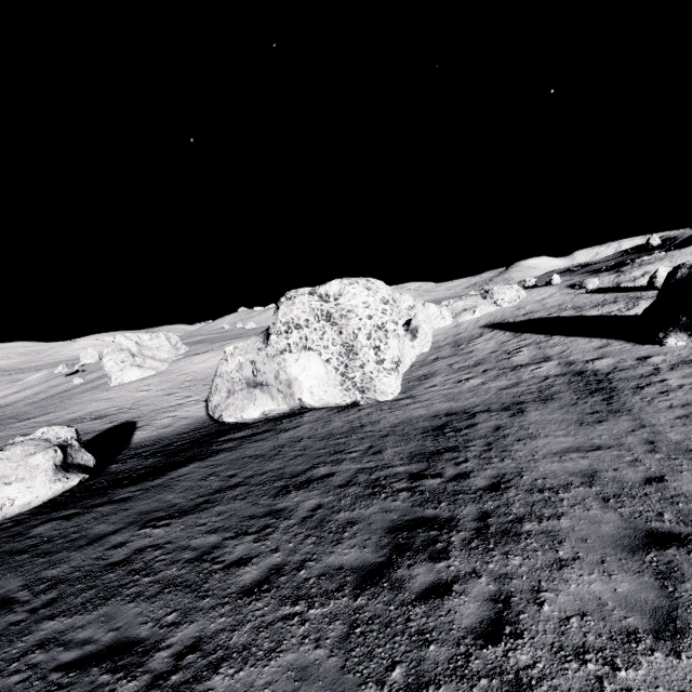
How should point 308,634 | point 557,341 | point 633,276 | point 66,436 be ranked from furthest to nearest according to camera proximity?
point 633,276 → point 557,341 → point 66,436 → point 308,634

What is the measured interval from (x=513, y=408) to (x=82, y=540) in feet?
50.0

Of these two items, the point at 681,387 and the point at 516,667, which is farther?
the point at 681,387

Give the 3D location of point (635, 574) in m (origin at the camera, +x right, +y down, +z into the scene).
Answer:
(4.42, 3.49, 5.29)

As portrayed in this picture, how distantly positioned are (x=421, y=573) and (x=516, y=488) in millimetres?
3610

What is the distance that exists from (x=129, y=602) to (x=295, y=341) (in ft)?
44.4

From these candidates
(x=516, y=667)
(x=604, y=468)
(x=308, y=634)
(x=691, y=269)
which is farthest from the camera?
(x=691, y=269)

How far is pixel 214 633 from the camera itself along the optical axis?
5.55 meters

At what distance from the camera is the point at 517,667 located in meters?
4.21

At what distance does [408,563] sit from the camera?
20.9 ft

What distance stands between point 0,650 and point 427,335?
28.9m

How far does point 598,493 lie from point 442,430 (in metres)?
5.95

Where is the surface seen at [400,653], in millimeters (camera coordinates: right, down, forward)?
(734, 4133, 4648)

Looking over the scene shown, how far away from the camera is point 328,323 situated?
18.9 meters

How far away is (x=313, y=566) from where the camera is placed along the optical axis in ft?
22.2

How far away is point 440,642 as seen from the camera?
15.4 feet

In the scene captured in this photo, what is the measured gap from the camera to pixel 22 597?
293 inches

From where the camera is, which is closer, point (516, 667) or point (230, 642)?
point (516, 667)

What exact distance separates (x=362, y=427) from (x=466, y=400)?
17.0ft

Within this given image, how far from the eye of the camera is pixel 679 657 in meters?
4.03

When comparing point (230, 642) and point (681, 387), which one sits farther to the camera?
point (681, 387)

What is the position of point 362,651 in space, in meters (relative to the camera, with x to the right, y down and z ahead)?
(0.23, 4.22, 4.78)

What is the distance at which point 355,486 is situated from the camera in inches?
393
